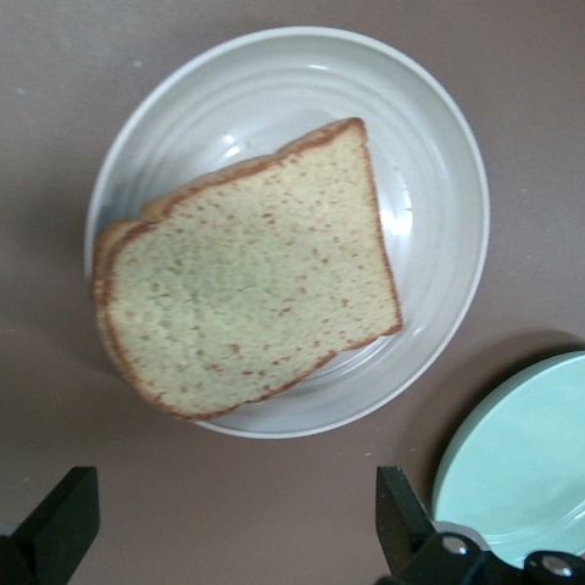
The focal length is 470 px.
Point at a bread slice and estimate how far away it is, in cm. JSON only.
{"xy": [249, 274], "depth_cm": 21.8}
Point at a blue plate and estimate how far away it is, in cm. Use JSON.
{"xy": [547, 466], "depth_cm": 37.1}
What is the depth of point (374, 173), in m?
0.25
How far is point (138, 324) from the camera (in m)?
0.20
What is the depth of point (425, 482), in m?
0.34
